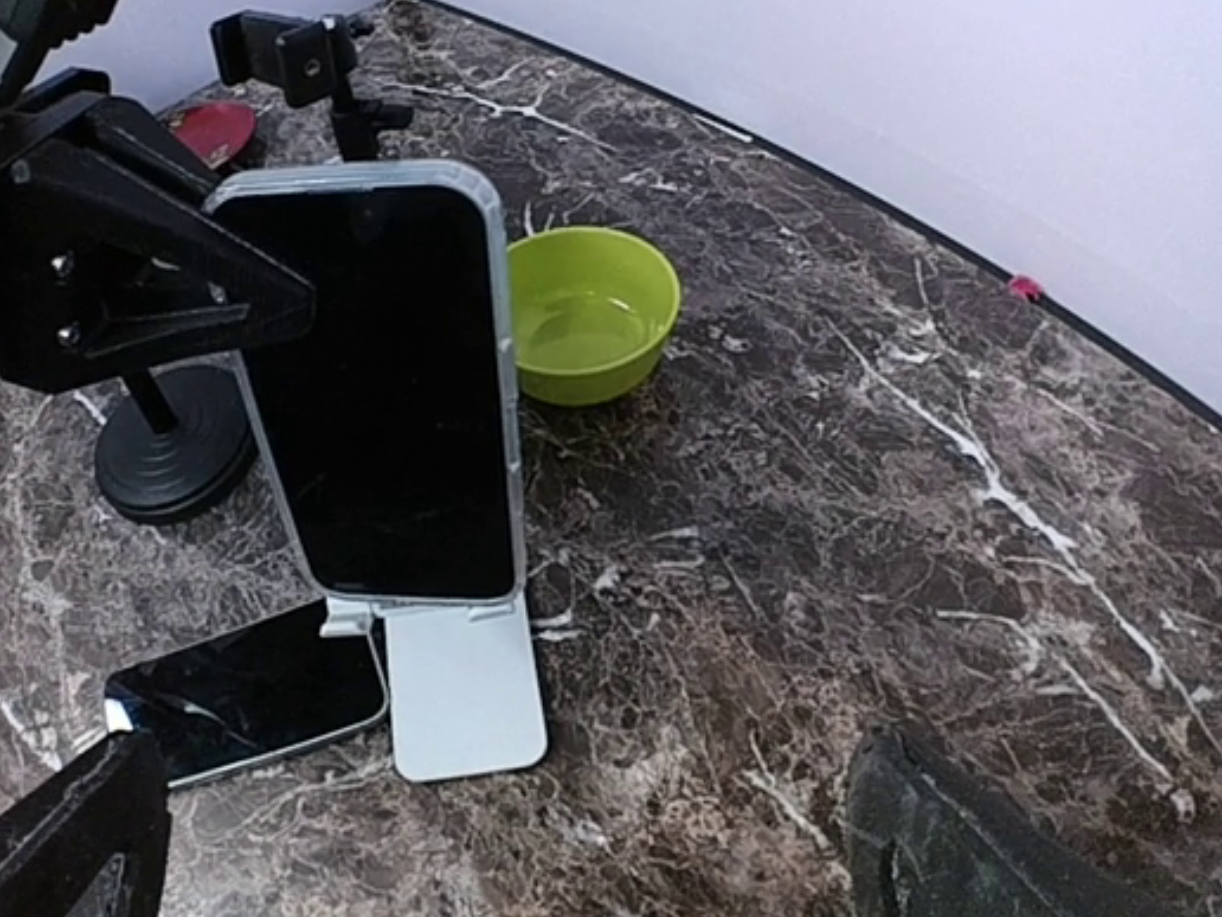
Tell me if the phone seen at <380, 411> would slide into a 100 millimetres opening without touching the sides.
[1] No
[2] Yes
2
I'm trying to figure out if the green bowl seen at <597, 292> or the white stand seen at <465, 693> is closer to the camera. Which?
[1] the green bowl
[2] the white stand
2
